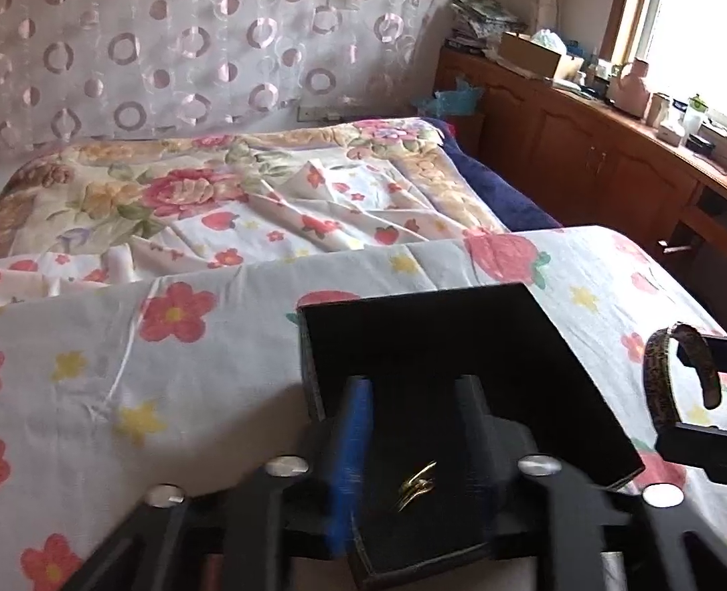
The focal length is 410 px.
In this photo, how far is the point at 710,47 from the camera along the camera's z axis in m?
1.013

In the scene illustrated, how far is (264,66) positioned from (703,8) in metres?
2.028

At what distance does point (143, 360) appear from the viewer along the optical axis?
0.746 ft

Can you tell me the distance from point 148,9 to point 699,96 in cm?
224.5

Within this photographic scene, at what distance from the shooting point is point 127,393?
0.684 ft

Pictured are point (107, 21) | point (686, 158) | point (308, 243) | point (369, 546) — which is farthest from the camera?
point (107, 21)

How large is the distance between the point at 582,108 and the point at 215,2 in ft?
5.173

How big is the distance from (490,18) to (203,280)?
203.7 centimetres

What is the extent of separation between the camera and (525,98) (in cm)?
149.6

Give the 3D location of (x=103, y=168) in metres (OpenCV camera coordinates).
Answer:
(-0.717, -0.333, 0.917)

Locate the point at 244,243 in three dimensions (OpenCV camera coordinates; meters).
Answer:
(-0.231, -0.097, 0.768)

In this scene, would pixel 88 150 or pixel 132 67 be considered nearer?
pixel 88 150

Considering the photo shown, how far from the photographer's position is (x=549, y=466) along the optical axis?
0.234ft

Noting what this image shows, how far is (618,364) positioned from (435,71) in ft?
6.965

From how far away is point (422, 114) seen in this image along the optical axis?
1.729 m

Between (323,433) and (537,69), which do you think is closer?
(323,433)

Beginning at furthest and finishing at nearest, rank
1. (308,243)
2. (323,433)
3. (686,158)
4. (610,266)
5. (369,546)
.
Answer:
(686,158) → (308,243) → (610,266) → (369,546) → (323,433)

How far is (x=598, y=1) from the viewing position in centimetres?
132.9

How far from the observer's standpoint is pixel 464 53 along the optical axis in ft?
5.782

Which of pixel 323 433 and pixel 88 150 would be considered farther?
pixel 88 150

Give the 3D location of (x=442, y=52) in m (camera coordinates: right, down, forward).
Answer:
(0.389, -1.290, 1.881)

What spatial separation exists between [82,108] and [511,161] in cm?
196.7

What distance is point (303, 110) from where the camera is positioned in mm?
1887
